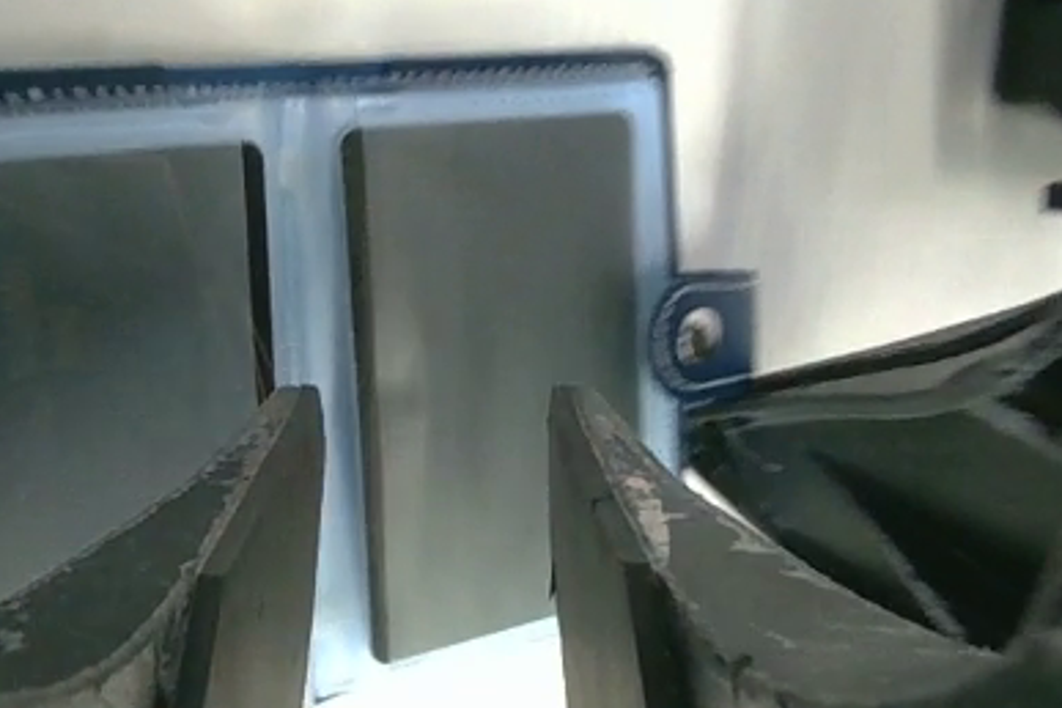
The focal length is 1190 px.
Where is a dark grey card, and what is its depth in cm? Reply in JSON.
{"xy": [492, 204], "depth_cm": 19.3}
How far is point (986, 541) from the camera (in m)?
0.17
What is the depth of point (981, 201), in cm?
27.3
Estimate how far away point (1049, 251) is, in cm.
28.9
